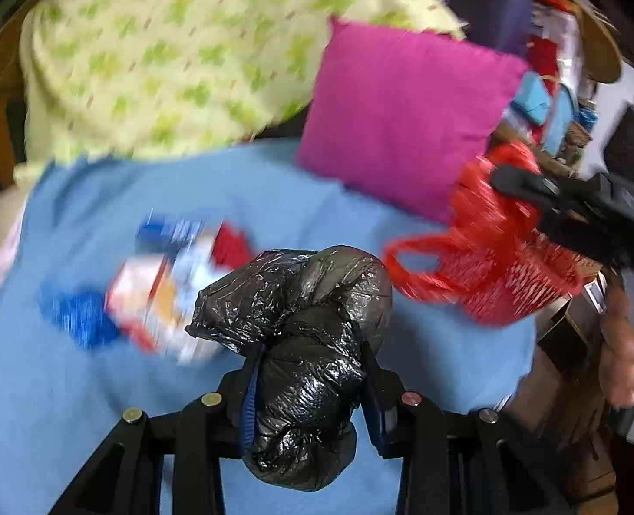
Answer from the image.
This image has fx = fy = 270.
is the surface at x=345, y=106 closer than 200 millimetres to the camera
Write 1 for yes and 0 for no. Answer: 0
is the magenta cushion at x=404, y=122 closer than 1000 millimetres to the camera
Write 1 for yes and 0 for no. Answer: 1
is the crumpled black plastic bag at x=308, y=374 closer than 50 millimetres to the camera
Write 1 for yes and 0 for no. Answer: 0
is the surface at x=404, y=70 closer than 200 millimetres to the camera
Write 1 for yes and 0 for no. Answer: 0
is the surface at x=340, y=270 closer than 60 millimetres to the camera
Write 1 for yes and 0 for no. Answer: 0
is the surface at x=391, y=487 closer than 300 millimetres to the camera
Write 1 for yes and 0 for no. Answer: 1
